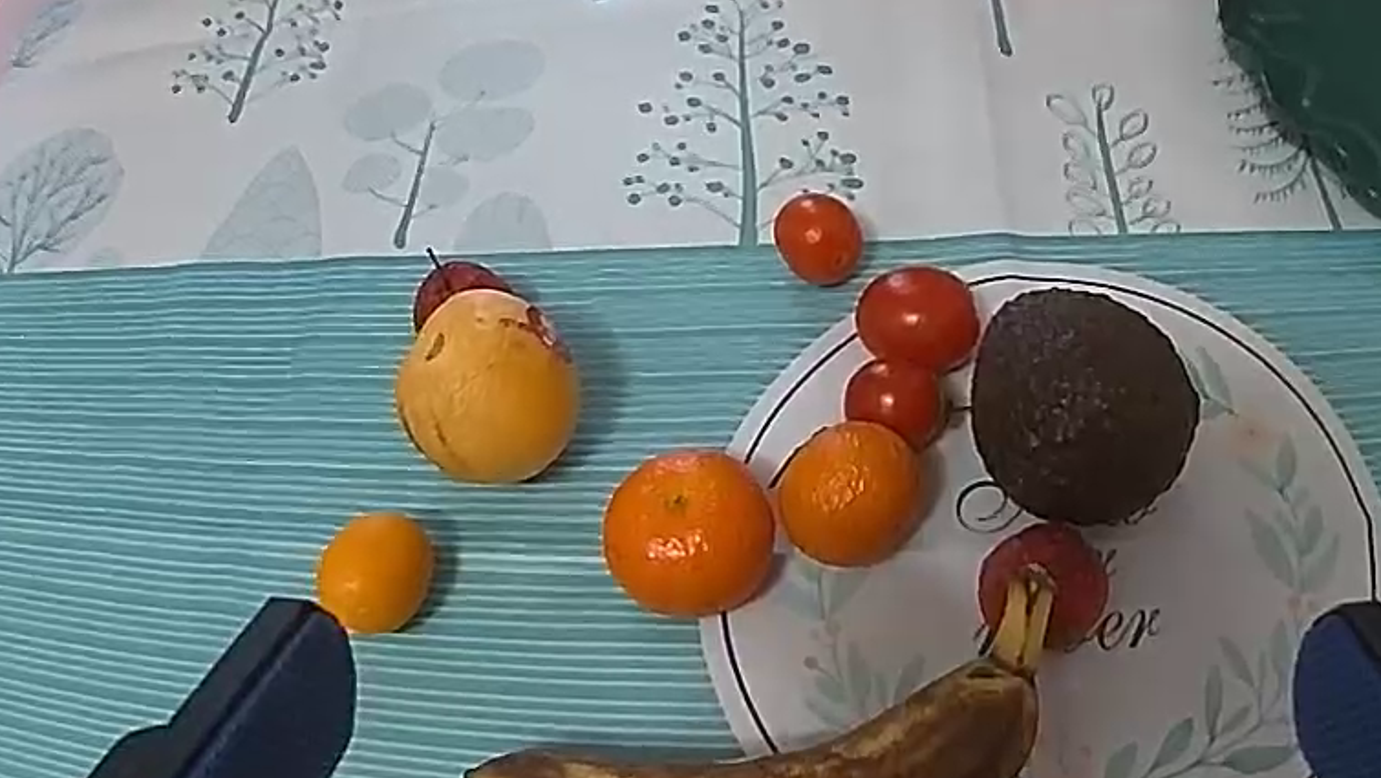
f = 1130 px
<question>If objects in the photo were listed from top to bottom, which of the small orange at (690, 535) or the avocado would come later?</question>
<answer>The small orange</answer>
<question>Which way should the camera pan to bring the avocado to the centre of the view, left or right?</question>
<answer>Right</answer>
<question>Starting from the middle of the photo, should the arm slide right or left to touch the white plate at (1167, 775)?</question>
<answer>Right</answer>
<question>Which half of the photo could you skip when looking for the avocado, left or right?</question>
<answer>Left</answer>
